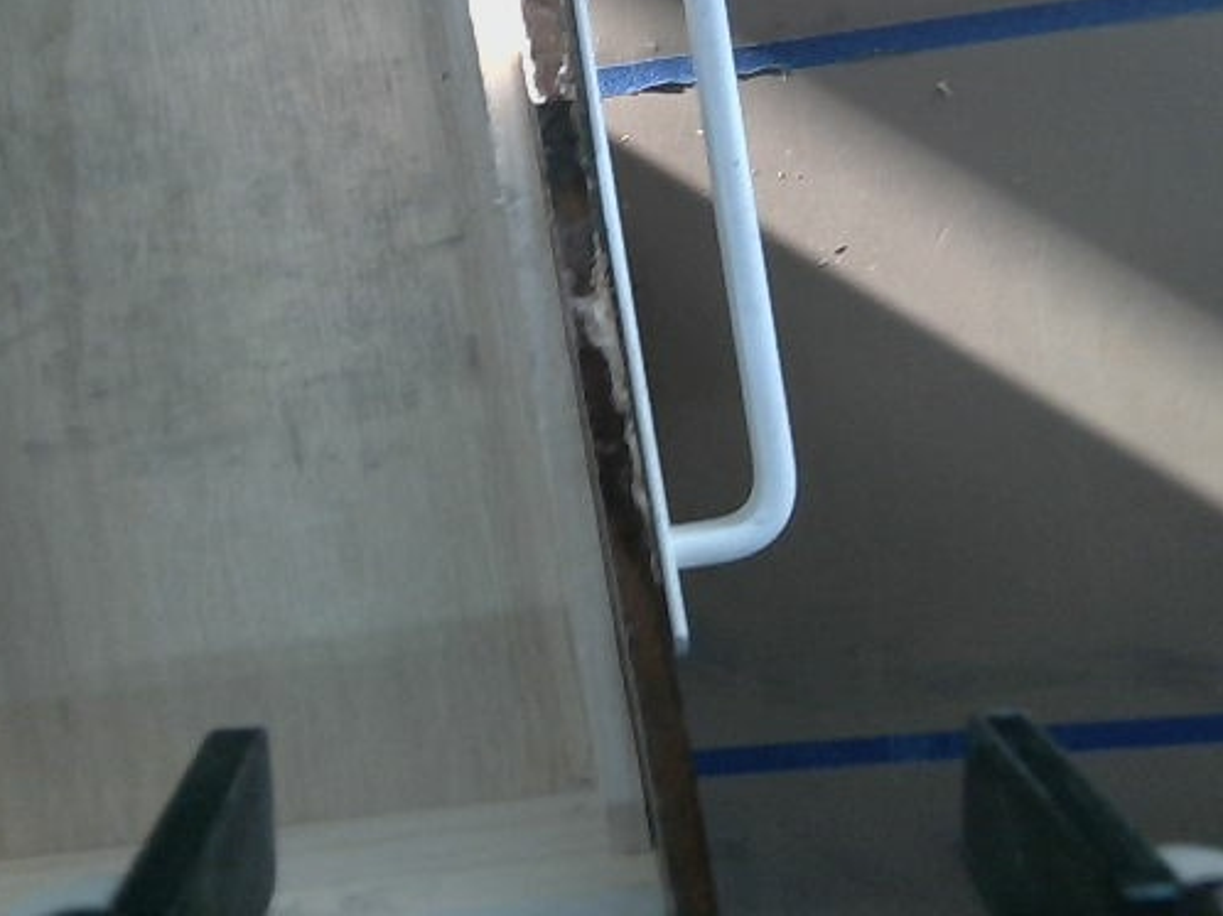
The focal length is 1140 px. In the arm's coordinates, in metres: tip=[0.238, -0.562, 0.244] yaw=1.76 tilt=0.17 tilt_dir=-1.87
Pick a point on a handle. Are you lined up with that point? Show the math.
Handle: at (742, 229)
Where the gripper would land: (640, 617)
Gap right in the picture ≈ 0.022 m
Gap up in the picture ≈ 0.079 m
Picture right, in the arm's axes = (cos(yaw), sin(yaw)) = (cos(1.76), sin(1.76)) = (-0.188, 0.982)
Picture up, in the arm's axes = (-sin(yaw), cos(yaw)) = (-0.982, -0.188)
Move = gap right * picture right + gap up * picture up = 0.022 * (-0.188, 0.982) + 0.079 * (-0.982, -0.188) = (-0.082, 0.007) m
Goal = tip + move = (0.238, -0.562) + (-0.082, 0.007) = (0.156, -0.555) m
Length of the move = sqrt((-0.082)^2 + 0.007^2) = 0.082 m
Lined up (within 0.02 m)? 0.082 >= 0.02, so no
